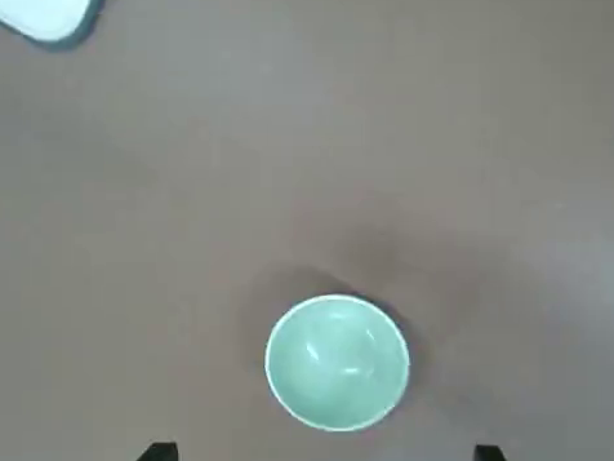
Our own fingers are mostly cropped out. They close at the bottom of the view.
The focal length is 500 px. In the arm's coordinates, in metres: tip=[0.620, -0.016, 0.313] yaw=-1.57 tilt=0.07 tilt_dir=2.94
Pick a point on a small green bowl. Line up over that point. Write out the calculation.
Small green bowl: at (337, 359)
Spot straight below the gripper: (357, 279)
Offset right in the image ≈ -0.018 m
Offset up in the image ≈ -0.075 m
Image right, in the arm's axes = (cos(yaw), sin(yaw)) = (cos(-1.57), sin(-1.57)) = (0.001, -1.000)
Image up, in the arm's axes = (-sin(yaw), cos(yaw)) = (1.000, 0.001)
Move = offset right × image right + offset up × image up = -0.018 × (0.001, -1.000) + (-0.075) × (1.000, 0.001) = (-0.075, 0.018) m
New position = tip + move = (0.620, -0.016) + (-0.075, 0.018) = (0.545, 0.002) m
Length of the move = √((-0.075)² + 0.018²) = 0.077 m
Lined up already (within 0.02 m)? 0.077 ≥ 0.02, so no
